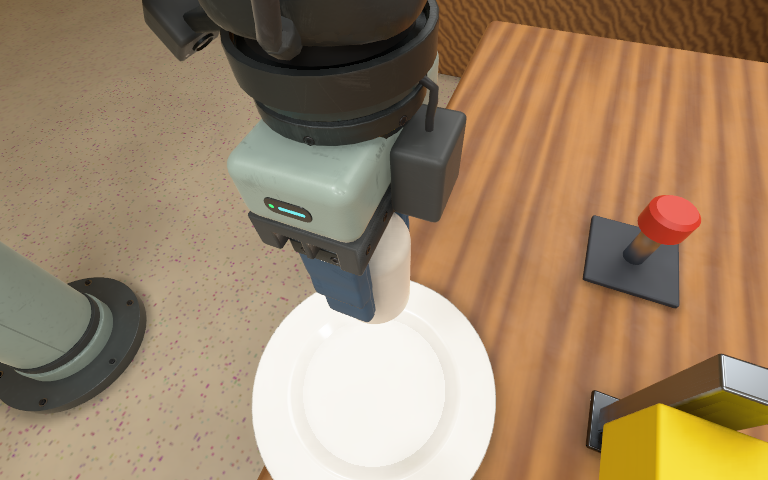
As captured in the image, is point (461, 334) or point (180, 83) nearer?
point (461, 334)

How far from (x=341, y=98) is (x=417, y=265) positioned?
1.366 ft

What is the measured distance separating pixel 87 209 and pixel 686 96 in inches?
85.06

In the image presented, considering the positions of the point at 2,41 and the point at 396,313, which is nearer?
the point at 396,313

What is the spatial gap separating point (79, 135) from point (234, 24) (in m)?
2.54

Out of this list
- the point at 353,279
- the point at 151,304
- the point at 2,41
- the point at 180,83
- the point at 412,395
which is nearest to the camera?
the point at 353,279

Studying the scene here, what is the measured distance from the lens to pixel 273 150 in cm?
12.7

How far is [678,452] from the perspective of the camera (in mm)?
248

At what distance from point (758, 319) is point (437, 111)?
21.38 inches

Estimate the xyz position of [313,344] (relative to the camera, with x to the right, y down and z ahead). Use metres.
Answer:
(-0.083, 0.123, 0.447)

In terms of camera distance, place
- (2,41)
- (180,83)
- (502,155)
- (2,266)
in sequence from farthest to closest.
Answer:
(2,41)
(180,83)
(2,266)
(502,155)

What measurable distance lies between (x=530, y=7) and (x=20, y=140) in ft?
8.78

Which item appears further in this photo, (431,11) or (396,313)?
(396,313)

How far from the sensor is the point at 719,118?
2.150ft

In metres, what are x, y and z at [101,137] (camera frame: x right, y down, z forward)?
(-1.489, -0.540, 2.008)

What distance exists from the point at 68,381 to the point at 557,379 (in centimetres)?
150.6

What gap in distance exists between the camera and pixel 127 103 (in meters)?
2.17

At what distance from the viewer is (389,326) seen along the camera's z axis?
0.46m

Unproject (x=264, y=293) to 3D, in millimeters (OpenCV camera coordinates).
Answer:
(-455, 204, 1451)

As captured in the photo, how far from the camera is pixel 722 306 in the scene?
465mm

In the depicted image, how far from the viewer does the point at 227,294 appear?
4.773ft

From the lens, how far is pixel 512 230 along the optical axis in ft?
1.77

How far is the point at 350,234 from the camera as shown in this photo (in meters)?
0.13
